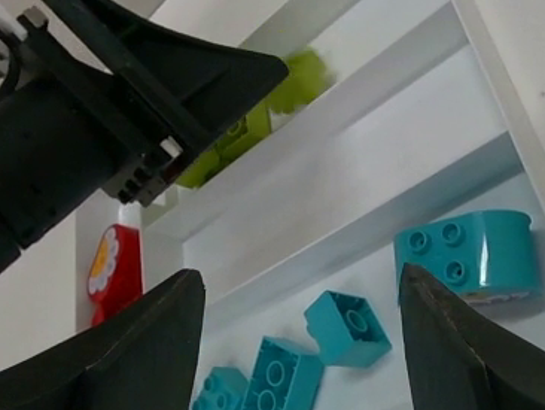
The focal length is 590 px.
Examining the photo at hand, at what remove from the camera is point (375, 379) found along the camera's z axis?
29.2 centimetres

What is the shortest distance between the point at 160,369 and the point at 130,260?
351 mm

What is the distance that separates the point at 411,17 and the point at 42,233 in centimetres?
22.9

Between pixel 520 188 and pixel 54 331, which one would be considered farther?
pixel 54 331

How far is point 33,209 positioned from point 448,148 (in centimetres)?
19.7

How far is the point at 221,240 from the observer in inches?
16.21

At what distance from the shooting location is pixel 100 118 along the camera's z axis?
0.257 metres

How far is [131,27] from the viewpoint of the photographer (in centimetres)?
27.0

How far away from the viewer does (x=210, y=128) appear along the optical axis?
0.918 feet

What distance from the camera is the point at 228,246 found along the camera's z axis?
405 mm

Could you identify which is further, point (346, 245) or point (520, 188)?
point (346, 245)

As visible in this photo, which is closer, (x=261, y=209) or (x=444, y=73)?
(x=444, y=73)

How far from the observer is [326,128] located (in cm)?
35.2

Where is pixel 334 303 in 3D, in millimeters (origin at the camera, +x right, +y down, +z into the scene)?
(30, 48, 284)

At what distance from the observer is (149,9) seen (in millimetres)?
622

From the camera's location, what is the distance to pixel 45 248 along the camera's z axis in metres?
0.643

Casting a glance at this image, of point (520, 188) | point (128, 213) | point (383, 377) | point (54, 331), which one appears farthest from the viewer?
point (54, 331)

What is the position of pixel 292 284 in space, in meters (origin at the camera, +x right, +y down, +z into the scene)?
(0.012, 0.046, 0.343)

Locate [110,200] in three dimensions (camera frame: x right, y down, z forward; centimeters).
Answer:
(-14.1, -0.4, 52.9)

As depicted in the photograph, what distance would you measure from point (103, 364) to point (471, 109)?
24.9 centimetres

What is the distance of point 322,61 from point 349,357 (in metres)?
0.195

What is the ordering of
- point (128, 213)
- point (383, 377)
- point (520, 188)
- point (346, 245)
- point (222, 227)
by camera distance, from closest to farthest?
point (520, 188) < point (383, 377) < point (346, 245) < point (222, 227) < point (128, 213)
